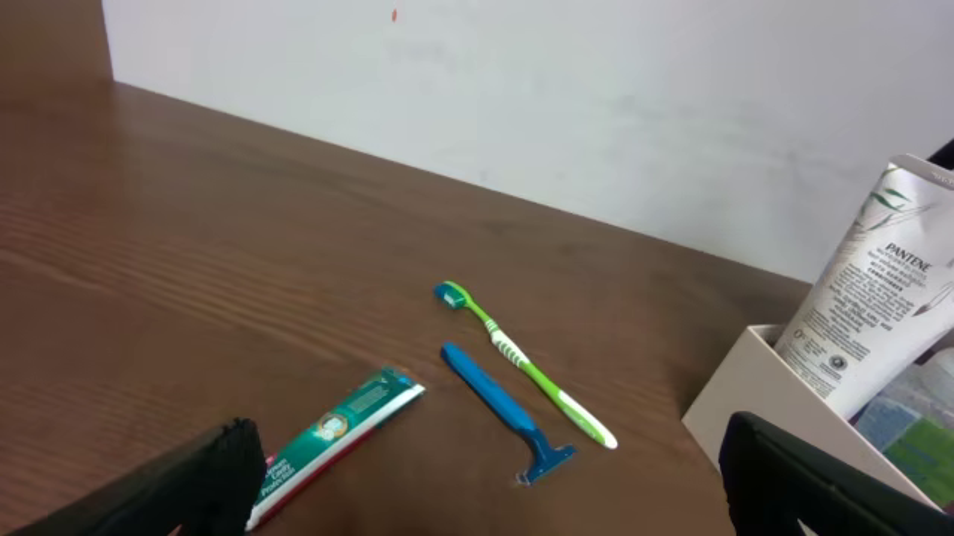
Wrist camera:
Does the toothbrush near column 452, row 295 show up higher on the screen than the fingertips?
Yes

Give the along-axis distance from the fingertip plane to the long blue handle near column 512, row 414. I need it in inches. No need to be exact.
Around 6 in

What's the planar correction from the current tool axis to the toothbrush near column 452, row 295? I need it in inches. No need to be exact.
Left: 1 in; down: 5 in

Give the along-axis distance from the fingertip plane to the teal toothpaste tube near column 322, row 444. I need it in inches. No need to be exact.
Around 4 in

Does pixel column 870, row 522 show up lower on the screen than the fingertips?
Yes

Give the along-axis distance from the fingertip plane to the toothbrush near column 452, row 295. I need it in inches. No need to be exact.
Around 11 in

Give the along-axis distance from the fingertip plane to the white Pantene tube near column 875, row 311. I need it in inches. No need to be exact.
Around 6 in

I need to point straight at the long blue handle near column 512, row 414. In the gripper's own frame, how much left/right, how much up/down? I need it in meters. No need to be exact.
Right: 0.02 m; down: 0.14 m

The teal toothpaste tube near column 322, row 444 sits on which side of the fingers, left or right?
Left

